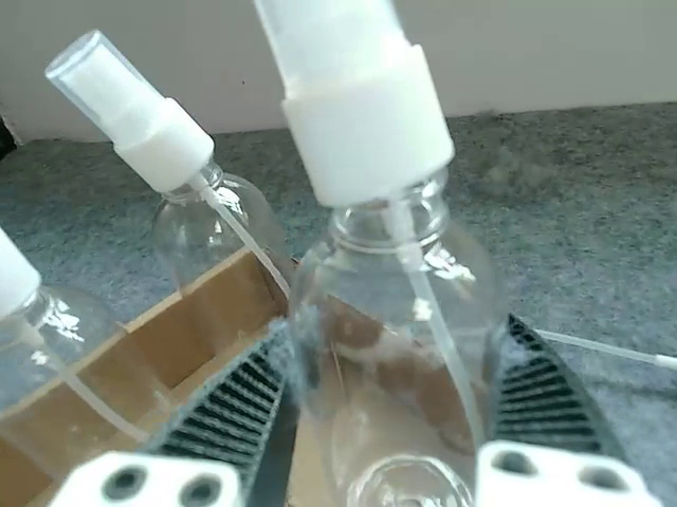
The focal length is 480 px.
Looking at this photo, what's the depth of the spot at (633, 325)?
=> In camera coordinates, the spot at (633, 325) has a depth of 19.6 cm.
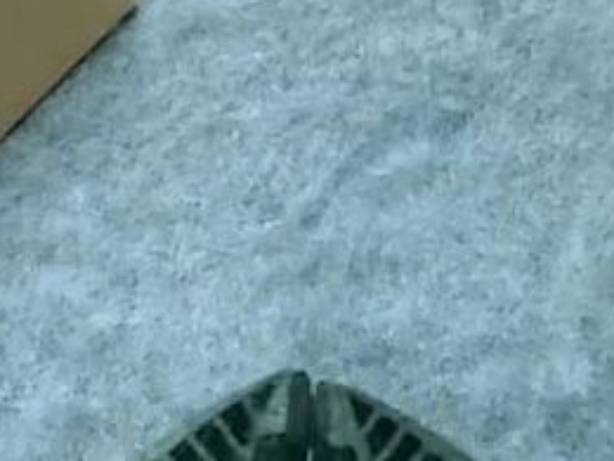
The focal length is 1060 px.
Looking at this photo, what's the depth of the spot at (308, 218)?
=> In camera coordinates, the spot at (308, 218) has a depth of 21.6 cm.
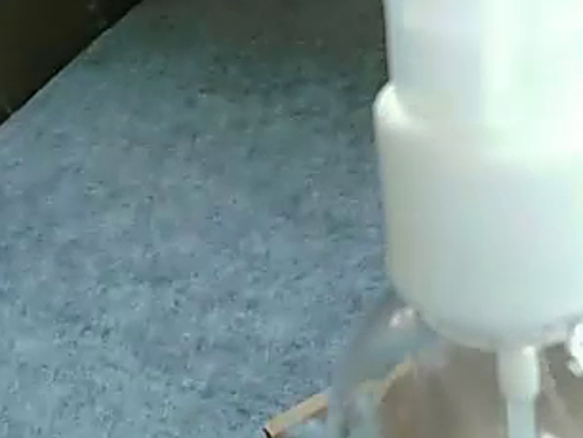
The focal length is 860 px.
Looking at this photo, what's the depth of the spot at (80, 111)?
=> In camera coordinates, the spot at (80, 111) has a depth of 46.8 cm.
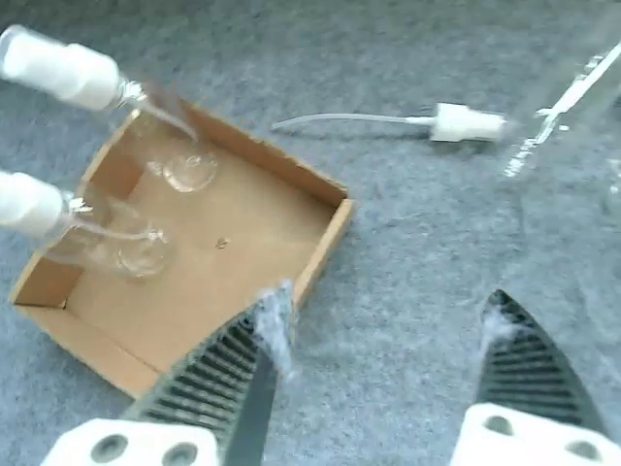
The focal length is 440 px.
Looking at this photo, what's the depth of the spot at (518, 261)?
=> In camera coordinates, the spot at (518, 261) has a depth of 26.2 cm.
